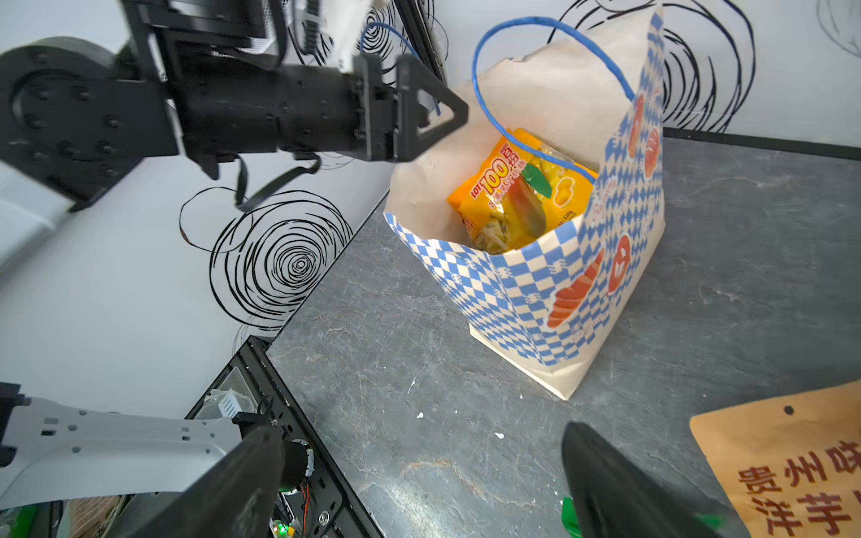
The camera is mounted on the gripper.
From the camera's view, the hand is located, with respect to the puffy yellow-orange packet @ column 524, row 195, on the left.
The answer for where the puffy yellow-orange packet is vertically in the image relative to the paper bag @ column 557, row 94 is down.
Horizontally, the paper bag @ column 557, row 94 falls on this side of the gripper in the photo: right
